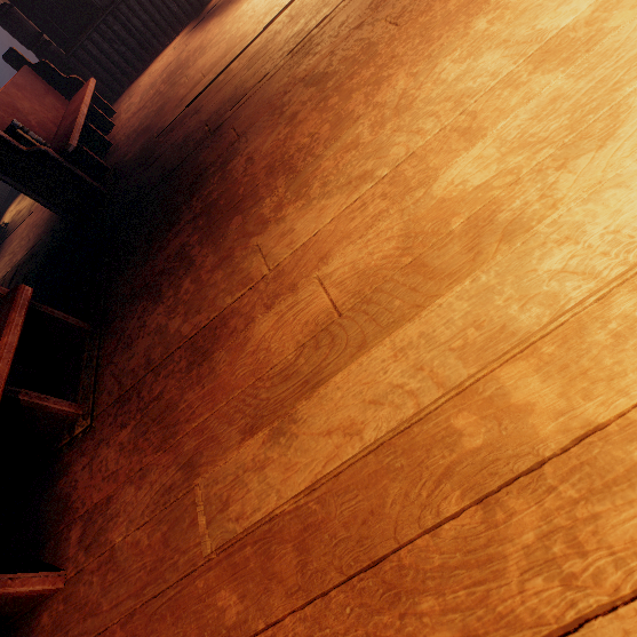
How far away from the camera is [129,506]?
1.53m

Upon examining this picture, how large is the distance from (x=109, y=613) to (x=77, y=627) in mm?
178

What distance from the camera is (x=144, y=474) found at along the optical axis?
157cm

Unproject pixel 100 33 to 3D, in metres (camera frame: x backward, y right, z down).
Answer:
(-5.75, -3.49, -4.56)

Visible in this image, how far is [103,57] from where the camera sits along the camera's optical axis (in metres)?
5.97

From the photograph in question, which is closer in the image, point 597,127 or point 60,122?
point 597,127

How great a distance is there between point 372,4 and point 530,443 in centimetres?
295

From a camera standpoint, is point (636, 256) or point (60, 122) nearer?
point (636, 256)

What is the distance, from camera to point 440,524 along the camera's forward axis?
90 centimetres

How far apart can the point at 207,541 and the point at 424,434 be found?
31.8 inches

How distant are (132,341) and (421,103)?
1.99 meters

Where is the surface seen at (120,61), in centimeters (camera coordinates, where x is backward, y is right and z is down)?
(-607, -333, -434)

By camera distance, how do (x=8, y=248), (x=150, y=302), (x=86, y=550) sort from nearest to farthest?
(x=86, y=550), (x=150, y=302), (x=8, y=248)

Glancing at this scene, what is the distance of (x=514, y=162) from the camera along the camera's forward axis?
124 cm

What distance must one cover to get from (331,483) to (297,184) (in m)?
1.47

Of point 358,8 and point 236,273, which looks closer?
point 236,273

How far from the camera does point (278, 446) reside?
124cm

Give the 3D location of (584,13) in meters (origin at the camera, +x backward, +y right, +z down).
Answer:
(-1.37, 1.04, -1.19)

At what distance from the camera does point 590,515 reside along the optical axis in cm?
76

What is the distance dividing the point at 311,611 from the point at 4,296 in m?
2.27

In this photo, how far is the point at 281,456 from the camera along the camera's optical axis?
4.00ft

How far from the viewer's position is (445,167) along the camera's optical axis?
1408mm

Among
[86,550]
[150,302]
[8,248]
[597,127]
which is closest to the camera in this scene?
[597,127]
